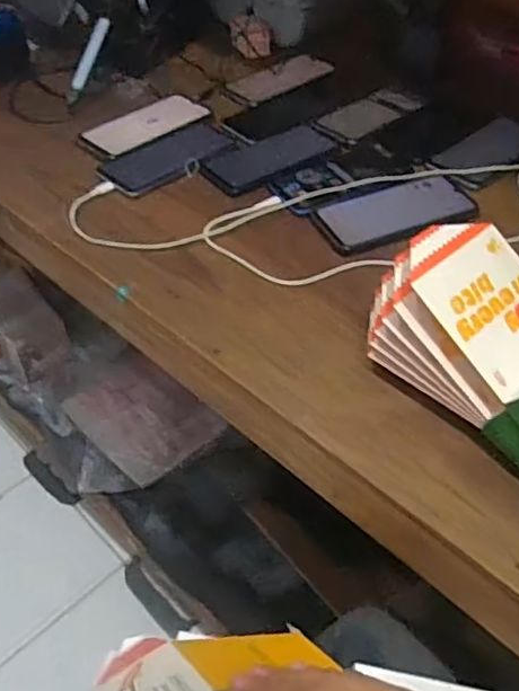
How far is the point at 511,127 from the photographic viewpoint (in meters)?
0.778

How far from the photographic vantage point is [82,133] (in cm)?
82.1

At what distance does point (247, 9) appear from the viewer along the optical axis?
972 mm

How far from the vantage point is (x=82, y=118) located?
0.841 m

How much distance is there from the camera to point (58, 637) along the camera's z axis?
46.83 inches

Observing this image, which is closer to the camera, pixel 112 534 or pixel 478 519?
pixel 478 519

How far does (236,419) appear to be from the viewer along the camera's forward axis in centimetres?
57.7

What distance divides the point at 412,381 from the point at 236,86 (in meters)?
0.590

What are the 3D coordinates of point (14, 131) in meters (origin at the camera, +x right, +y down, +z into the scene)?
(-0.307, -0.269, 0.826)

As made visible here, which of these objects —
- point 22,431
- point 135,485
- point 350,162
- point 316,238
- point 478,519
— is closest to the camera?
point 478,519

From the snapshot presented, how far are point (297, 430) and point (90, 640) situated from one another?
883mm

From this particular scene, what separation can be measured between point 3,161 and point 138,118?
0.575 ft

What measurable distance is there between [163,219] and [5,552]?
989 millimetres

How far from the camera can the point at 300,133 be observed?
31.67 inches

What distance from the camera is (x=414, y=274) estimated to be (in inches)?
18.86

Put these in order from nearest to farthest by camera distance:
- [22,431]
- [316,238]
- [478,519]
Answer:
[478,519] < [316,238] < [22,431]

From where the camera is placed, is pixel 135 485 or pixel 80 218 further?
pixel 135 485

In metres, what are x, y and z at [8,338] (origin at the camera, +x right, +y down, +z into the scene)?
(-0.490, -0.014, 1.296)

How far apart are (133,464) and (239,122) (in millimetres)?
641

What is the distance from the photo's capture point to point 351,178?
0.745 metres

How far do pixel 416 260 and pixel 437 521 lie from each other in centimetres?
18.9

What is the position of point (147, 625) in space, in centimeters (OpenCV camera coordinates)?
(-20.3, 50.8, 121.2)

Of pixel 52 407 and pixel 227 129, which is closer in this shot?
pixel 227 129
